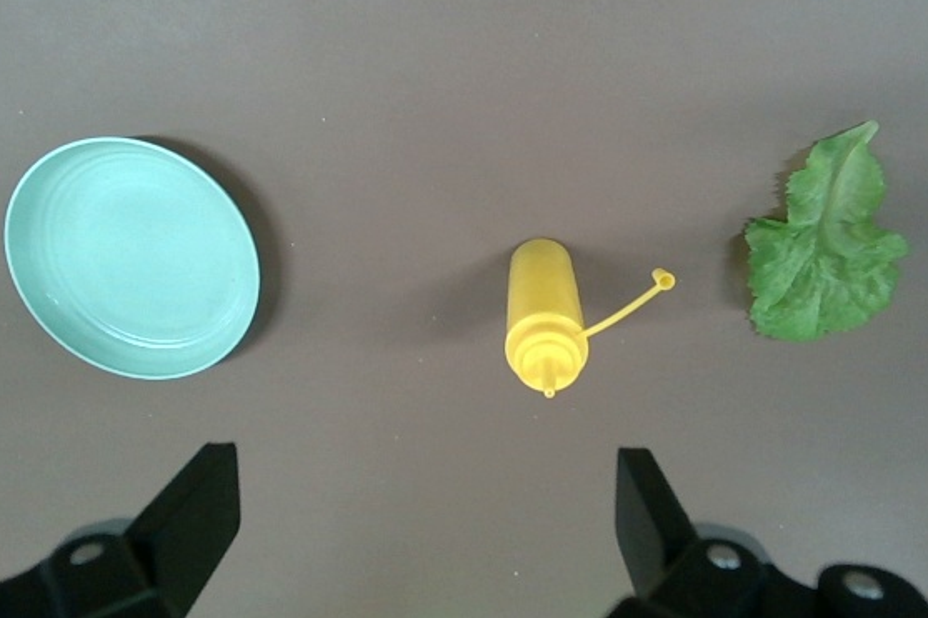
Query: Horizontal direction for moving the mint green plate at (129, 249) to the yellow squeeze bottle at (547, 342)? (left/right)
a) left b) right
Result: b
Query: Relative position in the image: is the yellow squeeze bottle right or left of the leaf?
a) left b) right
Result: a
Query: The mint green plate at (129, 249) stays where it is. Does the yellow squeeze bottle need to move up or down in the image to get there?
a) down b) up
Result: b
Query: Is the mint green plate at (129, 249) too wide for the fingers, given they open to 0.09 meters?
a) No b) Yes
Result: b
